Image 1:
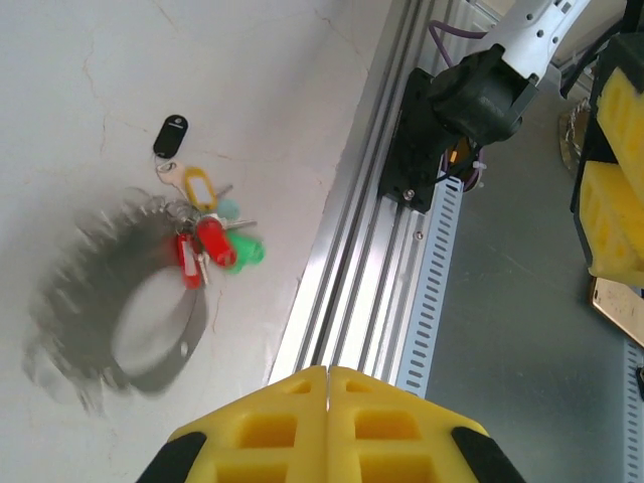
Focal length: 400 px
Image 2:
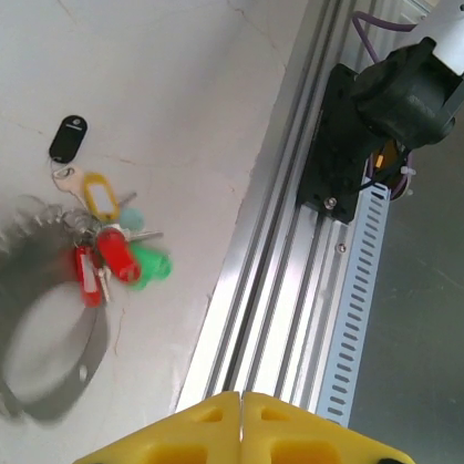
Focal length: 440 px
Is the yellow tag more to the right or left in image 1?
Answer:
Left.
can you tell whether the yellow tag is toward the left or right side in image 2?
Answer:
Left.
